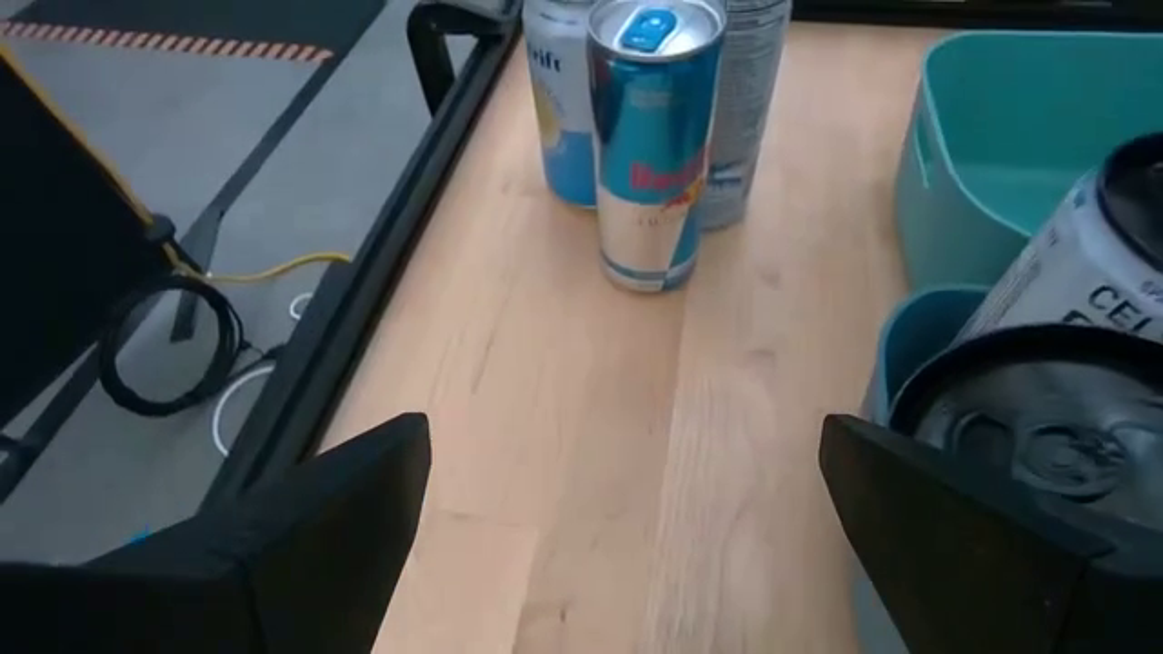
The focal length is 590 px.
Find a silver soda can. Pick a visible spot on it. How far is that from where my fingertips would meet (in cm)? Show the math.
Where the fingertips would meet: at (641, 436), depth ~ 11.0 cm
Silver soda can: at (656, 37), depth ~ 21.4 cm
Ahead = object depth - fingertip depth = 21.4 - 11.0 = 10.4 cm
Right of the fingertips ~ 1.6 cm
Down from the fingertips ~ -12.7 cm
Distance = sqrt(ahead**2 + right**2 + down**2) = sqrt(10.4**2 + 1.6**2 + (-12.7)**2) = 16.5 cm
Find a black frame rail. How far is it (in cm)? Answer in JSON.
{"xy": [300, 398], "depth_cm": 27.2}
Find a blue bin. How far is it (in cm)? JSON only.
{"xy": [1036, 99], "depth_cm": 31.4}
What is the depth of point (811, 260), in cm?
32.0
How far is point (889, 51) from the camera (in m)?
0.426
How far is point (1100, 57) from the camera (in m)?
0.295
